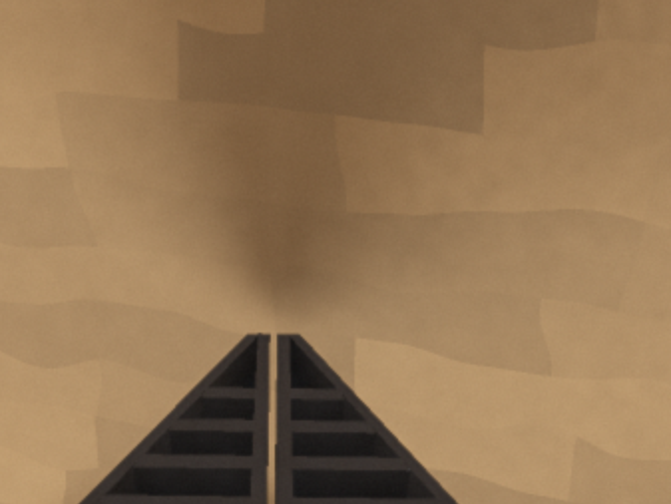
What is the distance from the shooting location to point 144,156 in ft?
0.365

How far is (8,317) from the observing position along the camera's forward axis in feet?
0.426

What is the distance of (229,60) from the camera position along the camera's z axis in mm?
102

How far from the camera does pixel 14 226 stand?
12.1 centimetres

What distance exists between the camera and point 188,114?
0.107 metres

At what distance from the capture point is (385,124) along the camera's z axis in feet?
0.339

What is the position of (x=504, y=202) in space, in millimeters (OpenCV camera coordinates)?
(22, -7, 106)

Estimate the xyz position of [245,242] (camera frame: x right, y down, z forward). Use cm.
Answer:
(-1.3, -0.1, 11.5)

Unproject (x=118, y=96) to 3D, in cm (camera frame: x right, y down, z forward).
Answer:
(-3.0, -2.1, 10.7)

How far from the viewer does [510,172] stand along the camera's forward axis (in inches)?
4.08

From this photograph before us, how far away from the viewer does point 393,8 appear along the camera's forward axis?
0.315ft

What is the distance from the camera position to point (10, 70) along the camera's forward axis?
10.8 cm
